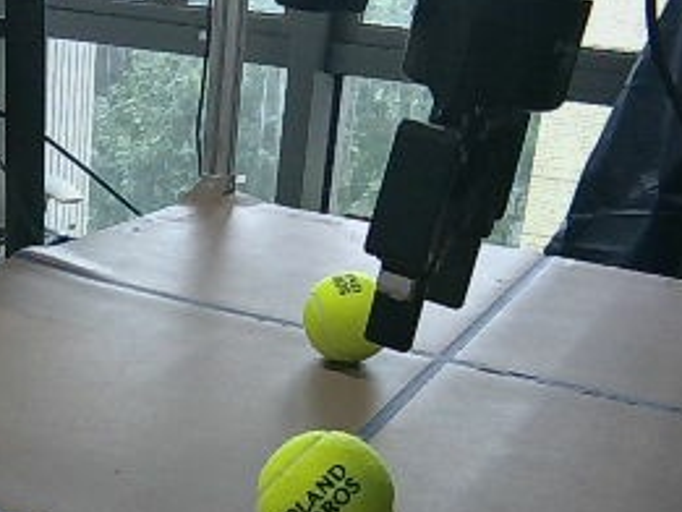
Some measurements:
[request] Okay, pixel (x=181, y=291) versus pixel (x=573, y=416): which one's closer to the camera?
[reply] pixel (x=573, y=416)
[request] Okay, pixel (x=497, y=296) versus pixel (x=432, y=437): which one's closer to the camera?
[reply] pixel (x=432, y=437)
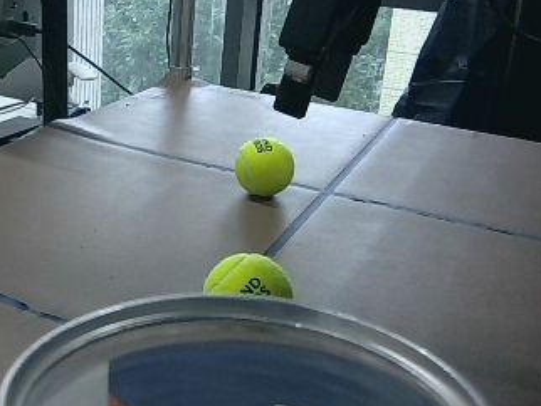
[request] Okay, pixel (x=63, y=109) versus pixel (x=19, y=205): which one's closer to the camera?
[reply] pixel (x=19, y=205)
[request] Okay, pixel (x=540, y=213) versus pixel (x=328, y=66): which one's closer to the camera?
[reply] pixel (x=328, y=66)
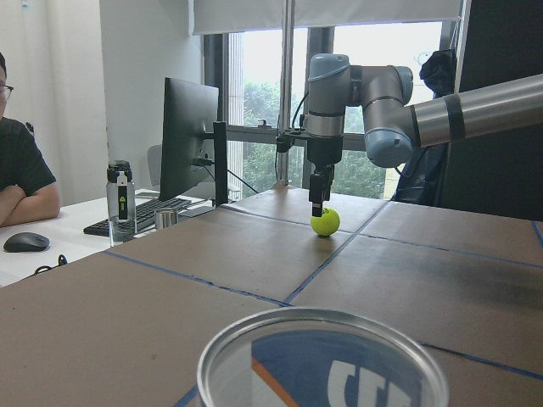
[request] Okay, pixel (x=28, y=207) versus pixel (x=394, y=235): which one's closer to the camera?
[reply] pixel (x=394, y=235)
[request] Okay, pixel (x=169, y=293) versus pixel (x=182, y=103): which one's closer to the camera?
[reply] pixel (x=169, y=293)
